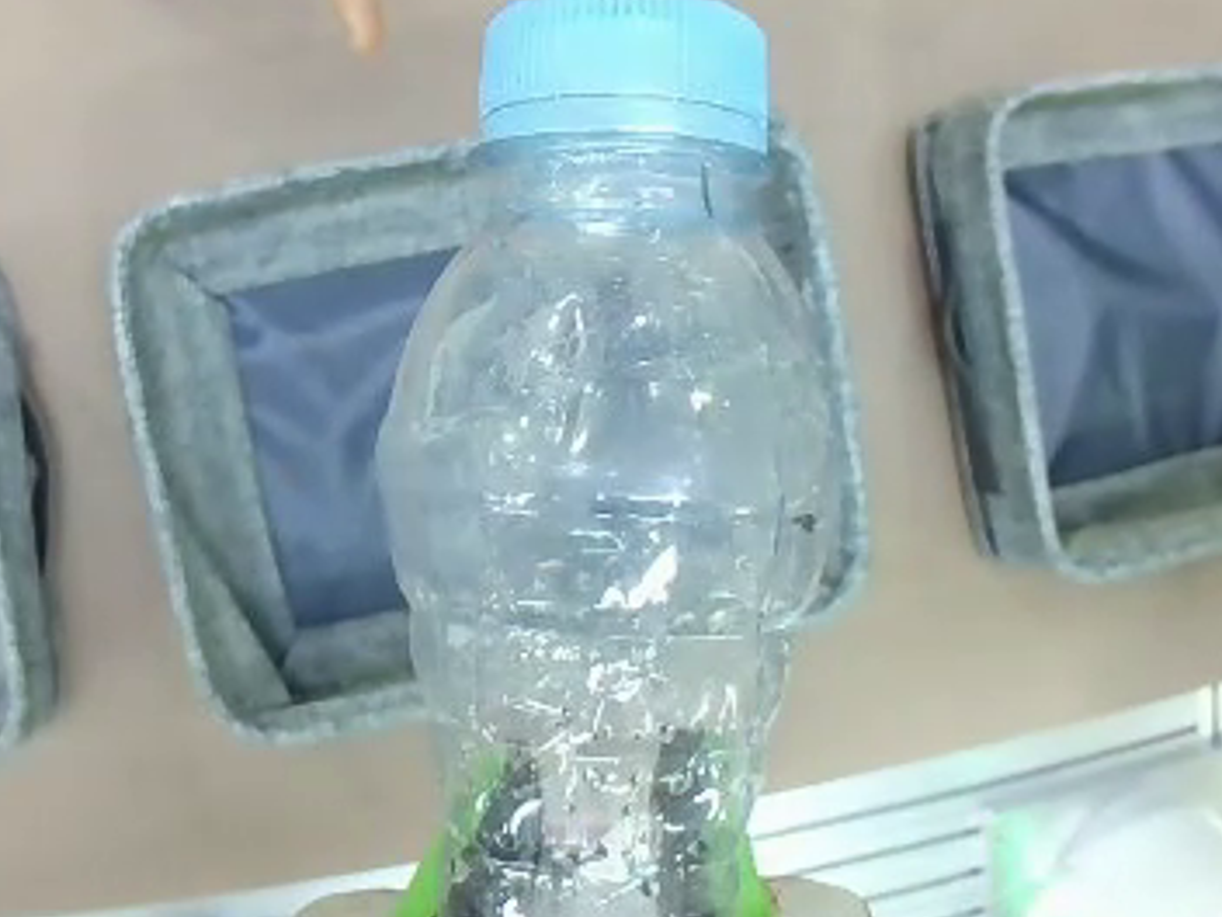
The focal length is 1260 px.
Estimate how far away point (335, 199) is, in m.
0.53
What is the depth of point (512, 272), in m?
0.11
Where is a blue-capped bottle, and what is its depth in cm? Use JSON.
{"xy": [602, 456], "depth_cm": 10.3}
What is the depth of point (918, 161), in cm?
56.9
